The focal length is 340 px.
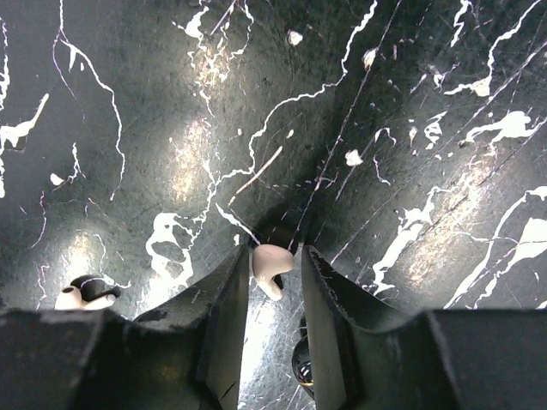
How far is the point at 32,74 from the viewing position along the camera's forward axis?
0.139 meters

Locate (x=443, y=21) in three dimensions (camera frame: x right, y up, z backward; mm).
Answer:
(56, 60, -109)

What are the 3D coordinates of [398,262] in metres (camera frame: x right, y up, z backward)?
(0.055, -0.025, -0.146)

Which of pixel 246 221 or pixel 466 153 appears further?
pixel 246 221

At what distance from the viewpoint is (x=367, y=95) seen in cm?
12.2

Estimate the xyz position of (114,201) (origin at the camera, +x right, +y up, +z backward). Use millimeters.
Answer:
(-74, 2, -157)

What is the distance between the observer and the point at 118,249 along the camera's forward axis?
0.554ft

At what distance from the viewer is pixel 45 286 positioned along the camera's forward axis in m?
0.188

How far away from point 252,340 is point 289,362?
0.95 inches

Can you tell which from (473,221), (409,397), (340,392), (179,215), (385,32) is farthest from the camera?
(179,215)

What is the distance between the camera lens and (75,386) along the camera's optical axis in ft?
0.099

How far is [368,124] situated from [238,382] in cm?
10.3

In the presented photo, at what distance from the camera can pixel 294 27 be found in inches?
4.60

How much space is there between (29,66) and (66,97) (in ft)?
0.059

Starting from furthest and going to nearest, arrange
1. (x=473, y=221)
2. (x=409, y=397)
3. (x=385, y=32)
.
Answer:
(x=473, y=221), (x=385, y=32), (x=409, y=397)

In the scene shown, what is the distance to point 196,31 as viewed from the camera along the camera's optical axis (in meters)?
0.122

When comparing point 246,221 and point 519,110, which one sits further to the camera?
point 246,221

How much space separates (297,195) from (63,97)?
10.7 centimetres

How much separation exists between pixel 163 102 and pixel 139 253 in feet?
0.251

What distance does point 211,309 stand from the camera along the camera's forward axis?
79 millimetres

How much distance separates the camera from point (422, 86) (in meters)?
0.117

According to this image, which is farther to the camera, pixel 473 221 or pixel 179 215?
pixel 179 215

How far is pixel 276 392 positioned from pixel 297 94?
0.540 ft
